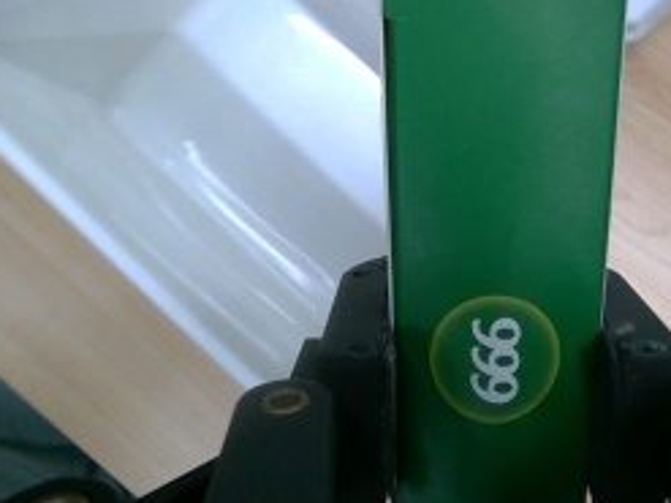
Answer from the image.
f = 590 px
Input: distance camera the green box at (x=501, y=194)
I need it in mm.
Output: Approximately 77 mm.
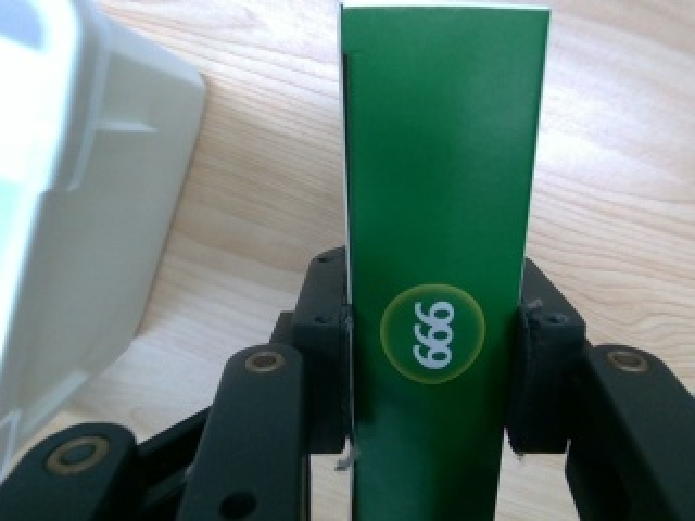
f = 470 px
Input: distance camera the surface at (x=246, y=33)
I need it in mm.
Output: Approximately 227 mm.
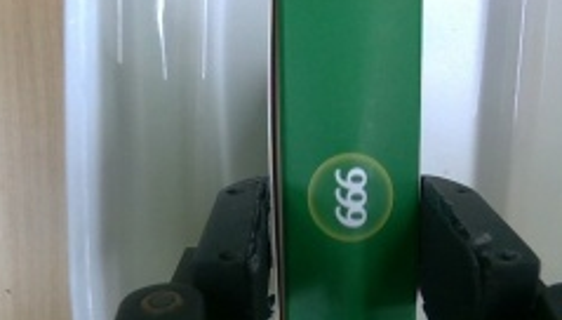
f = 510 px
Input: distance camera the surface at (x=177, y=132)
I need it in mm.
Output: Approximately 234 mm.
